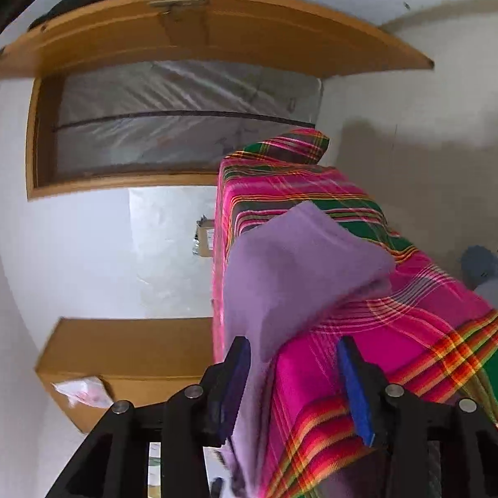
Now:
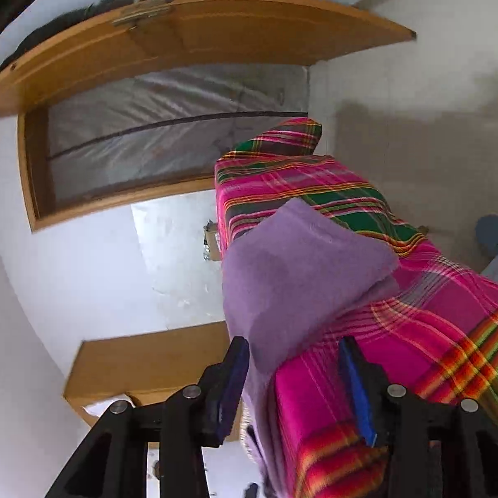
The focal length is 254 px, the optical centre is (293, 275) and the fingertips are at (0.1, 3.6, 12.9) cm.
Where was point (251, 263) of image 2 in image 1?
[260, 255]
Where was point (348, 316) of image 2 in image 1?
[347, 309]
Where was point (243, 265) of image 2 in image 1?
[250, 257]
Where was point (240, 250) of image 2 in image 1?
[250, 242]
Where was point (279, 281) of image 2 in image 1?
[287, 273]
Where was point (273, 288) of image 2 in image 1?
[281, 279]
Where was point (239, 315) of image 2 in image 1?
[242, 304]
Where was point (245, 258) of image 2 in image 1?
[254, 250]
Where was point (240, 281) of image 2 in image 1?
[246, 271]
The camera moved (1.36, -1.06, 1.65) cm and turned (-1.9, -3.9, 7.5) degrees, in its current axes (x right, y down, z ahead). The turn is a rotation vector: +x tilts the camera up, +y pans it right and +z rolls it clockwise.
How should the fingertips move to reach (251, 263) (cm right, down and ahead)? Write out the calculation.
In image 1: (260, 255)
Lens distortion: small
With the camera's turn undone = (260, 255) rotated by (1.9, 3.9, -7.5) degrees = (274, 250)
Parallax in x = 274 - 251 = 23 px
Pixels from centre = 274 - 293 = -19 px
Depth = (focal length * move right - pixels from centre * move ahead) / parallax = (254 * 1.36 - (-19) * 1.65) / 23 = (345.44 - (-31.35)) / 23 = 376.79 / 23 = 16.4 cm
Right of the camera = (x - centre x) * depth / focal length = (251 - 293) * 16.4 / 254 = -2.7 cm
Down from the camera = (y - centre y) * depth / focal length = (263 - 275) * 16.4 / 254 = -0.8 cm
From the fingertips = (right, down, depth) - fingertips = (-2.7, -0.8, 16.4) - (0.1, 3.6, 12.9) = (-2.8, -4.4, 3.5) cm
Between the fingers? no
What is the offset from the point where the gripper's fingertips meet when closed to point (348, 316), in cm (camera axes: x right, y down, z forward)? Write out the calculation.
In image 1: (347, 309)
Lens distortion: small
With the camera's turn undone = (347, 309) rotated by (1.9, 3.9, -7.5) degrees = (369, 292)
Parallax in y = 292 - 316 = -24 px
Pixels from centre = 292 - 275 = 17 px
Depth = (focal length * move down - pixels from centre * move ahead) / parallax = (254 * (-1.06) - 17 * 1.65) / (-24) = (-269.24 - 28.05) / (-24) = -297.29 / (-24) = 12.4 cm
Right of the camera ≈ 2.8 cm
Down from the camera ≈ 2.1 cm
From the fingertips = (right, down, depth) - fingertips = (2.8, 2.1, 12.4) - (0.1, 3.6, 12.9) = (2.7, -1.5, -0.5) cm
Between the fingers? maybe
